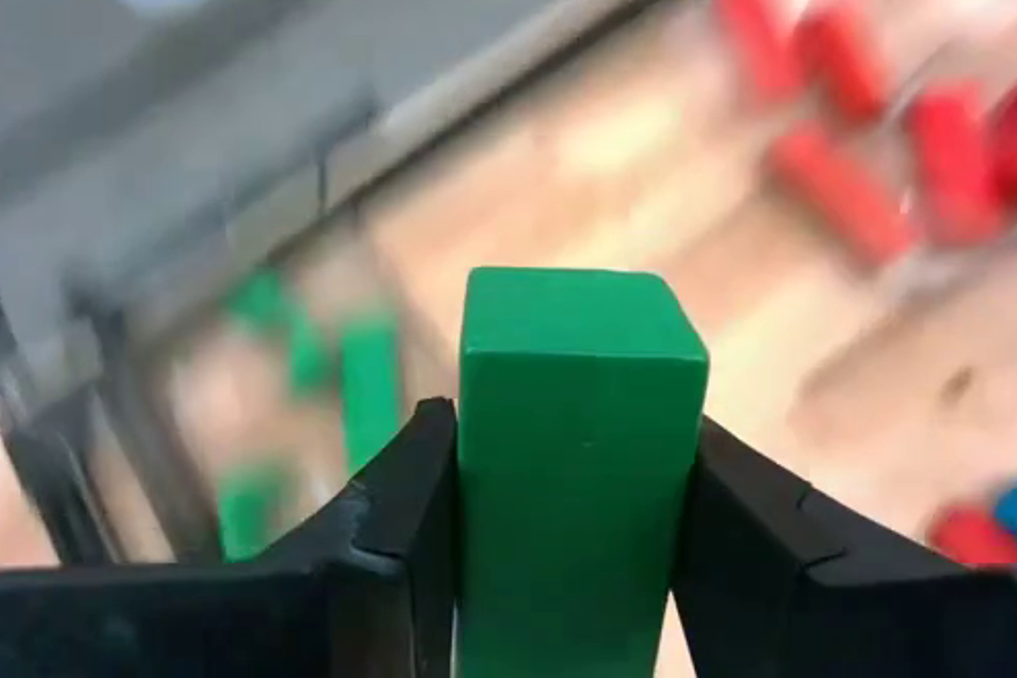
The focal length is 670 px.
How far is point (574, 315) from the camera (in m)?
0.087
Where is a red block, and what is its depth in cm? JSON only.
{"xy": [822, 175], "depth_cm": 36.1}
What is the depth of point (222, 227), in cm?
39.7
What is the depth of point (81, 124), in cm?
153.7
